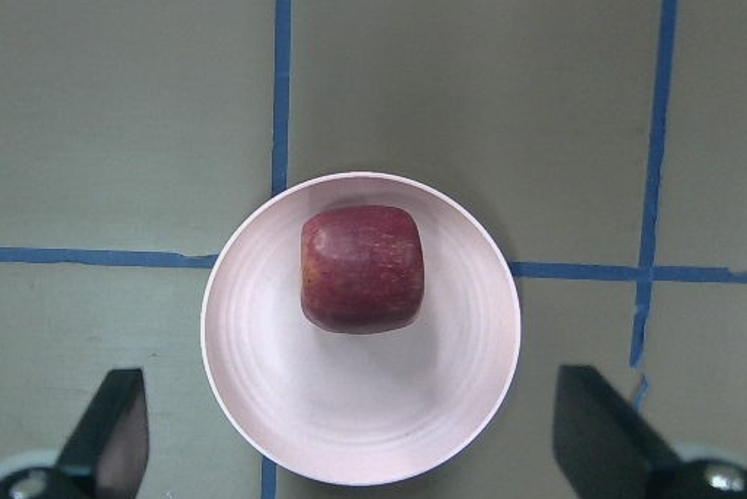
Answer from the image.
If the apple and the plate @ x=343, y=409 were moved into a crowded drawer, which would need the larger clear patch, the plate @ x=343, y=409 or the apple?

The plate

If a list named the apple as the compact one and the plate @ x=343, y=409 as the bulky one, would the list contain an error?

No

